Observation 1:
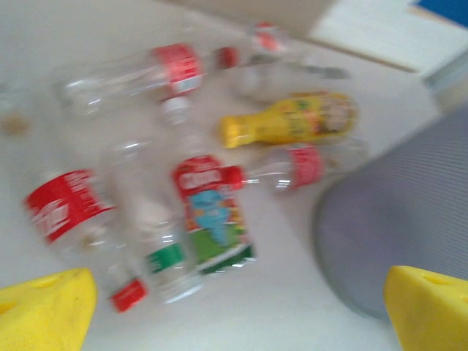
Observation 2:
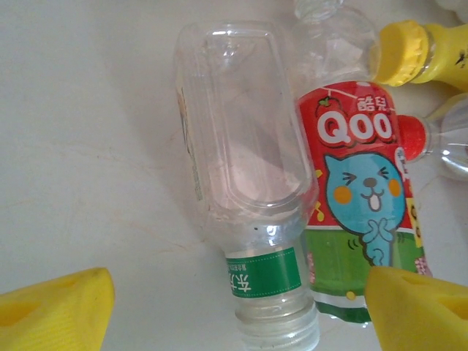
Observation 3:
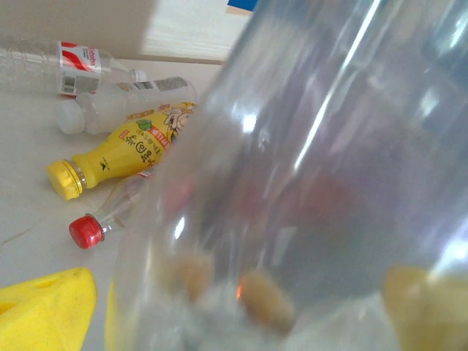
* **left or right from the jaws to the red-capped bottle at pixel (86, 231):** left
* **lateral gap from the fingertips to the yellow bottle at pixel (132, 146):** 4.9 inches left
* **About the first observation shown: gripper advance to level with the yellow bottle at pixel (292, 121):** 12.5 inches
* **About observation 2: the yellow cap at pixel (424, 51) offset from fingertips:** 5.0 inches right, 2.5 inches up and 5.6 inches forward
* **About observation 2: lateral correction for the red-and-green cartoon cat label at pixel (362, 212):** right
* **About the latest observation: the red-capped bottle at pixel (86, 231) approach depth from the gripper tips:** 5.9 inches
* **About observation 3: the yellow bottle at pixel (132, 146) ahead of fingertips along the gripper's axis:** 9.8 inches
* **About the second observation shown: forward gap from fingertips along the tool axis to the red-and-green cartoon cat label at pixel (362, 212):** 2.0 inches
